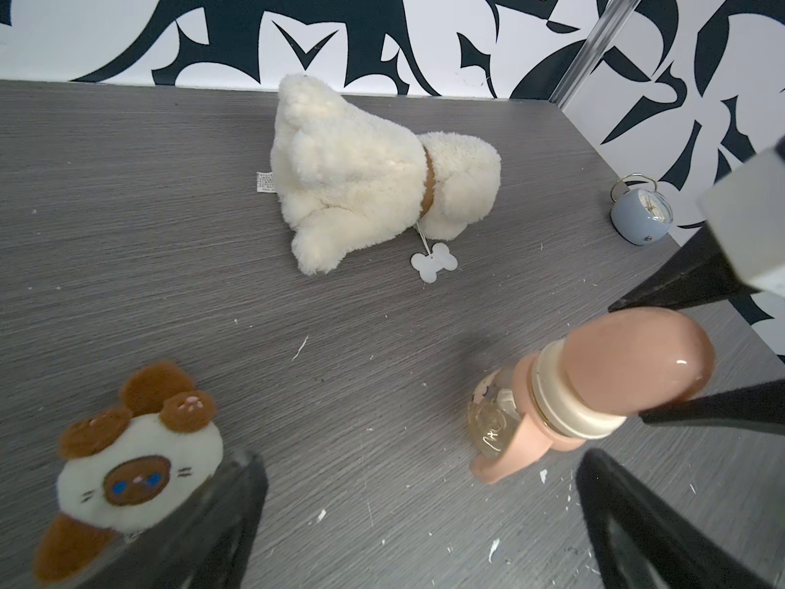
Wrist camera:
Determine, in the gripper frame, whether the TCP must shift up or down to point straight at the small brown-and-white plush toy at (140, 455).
down

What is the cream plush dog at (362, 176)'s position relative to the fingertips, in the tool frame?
left by 1.8 inches, then up by 1.4 inches, then forward by 8.9 inches

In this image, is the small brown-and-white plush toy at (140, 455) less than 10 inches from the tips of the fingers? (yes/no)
yes

